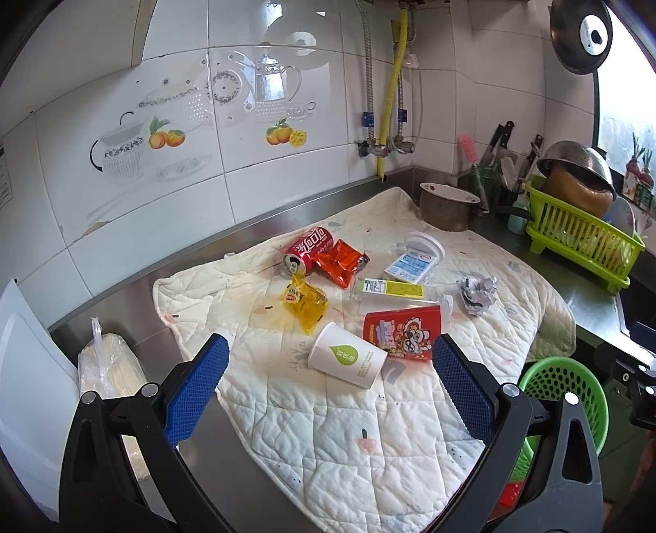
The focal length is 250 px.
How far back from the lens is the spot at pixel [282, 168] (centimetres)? around 50.0 centimetres
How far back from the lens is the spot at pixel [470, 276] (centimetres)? around 47.5 centimetres
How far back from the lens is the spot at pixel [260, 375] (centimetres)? around 32.4 centimetres
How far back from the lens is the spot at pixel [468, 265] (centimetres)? around 50.6 centimetres
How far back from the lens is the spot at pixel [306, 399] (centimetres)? around 29.4 centimetres
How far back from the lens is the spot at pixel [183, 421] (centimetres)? around 6.4 centimetres
